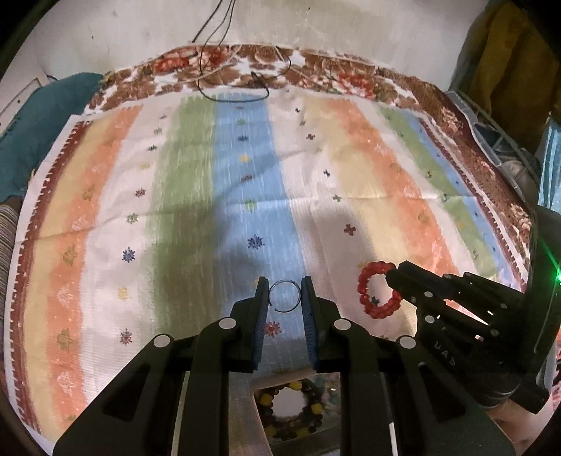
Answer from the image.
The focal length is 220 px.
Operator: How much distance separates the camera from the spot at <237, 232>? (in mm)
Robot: 295 millimetres
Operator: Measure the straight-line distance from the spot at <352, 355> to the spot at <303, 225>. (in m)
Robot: 0.259 metres
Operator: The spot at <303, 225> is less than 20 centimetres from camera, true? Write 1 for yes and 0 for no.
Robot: 0
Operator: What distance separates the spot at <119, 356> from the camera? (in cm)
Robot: 17.3 centimetres
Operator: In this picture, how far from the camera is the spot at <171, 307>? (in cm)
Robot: 22.6 centimetres
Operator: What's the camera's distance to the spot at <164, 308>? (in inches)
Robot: 8.8 inches
